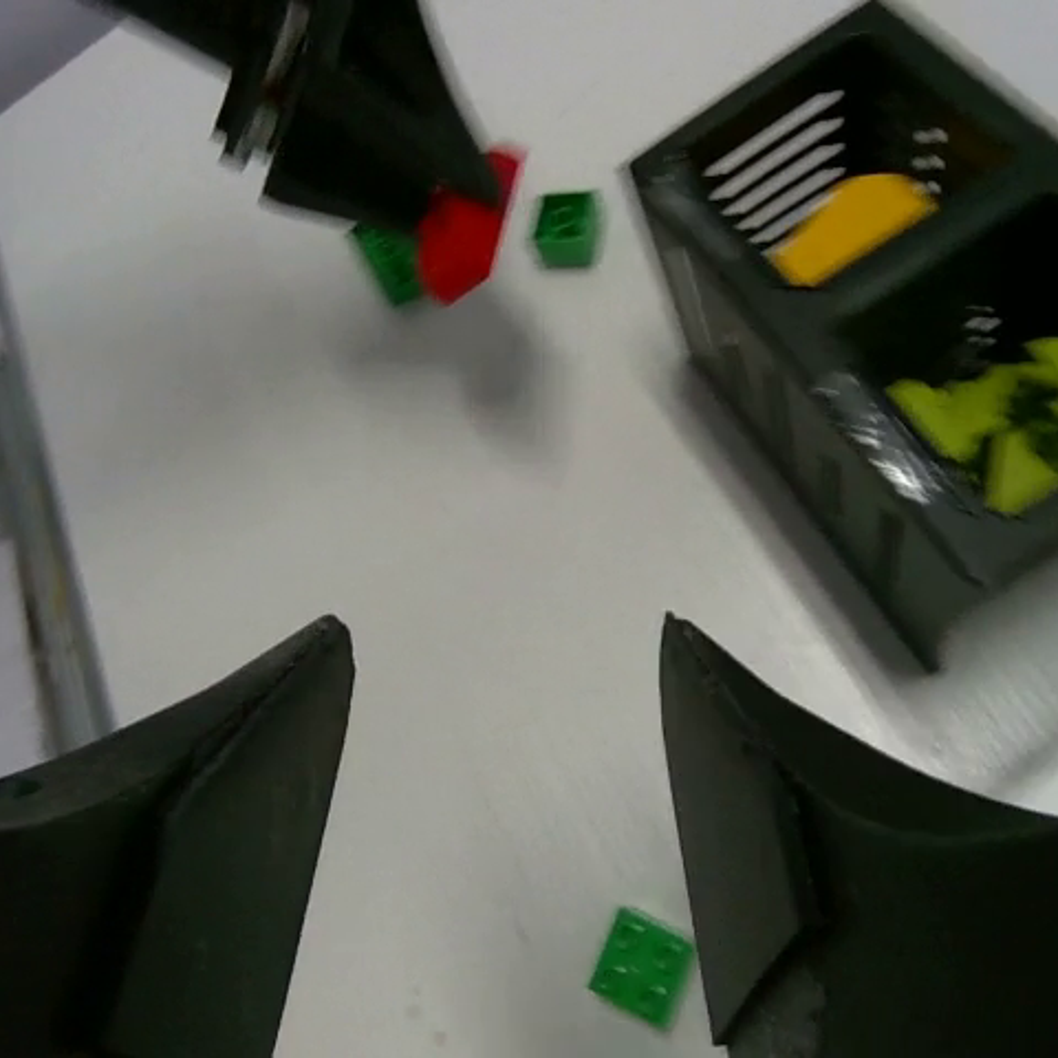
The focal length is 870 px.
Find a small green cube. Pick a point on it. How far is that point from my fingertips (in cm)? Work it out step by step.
Where the fingertips would meet: at (506, 638), depth ≈ 14.9 cm
Small green cube: at (642, 970), depth ≈ 31.7 cm
Forward = object depth - fingertip depth = 31.7 - 14.9 = 16.8 cm
Right of the fingertips ≈ 4.3 cm
Down from the fingertips ≈ 14.2 cm
Distance = √(forward² + right² + down²) = √(16.8² + 4.3² + 14.2²) = 22.4 cm
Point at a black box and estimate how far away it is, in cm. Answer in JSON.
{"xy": [1034, 247], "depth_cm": 27.0}
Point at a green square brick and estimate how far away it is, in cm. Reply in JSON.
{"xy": [402, 292], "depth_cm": 48.2}
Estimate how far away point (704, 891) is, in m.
0.109
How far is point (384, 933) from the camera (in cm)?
36.9
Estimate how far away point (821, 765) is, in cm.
8.4
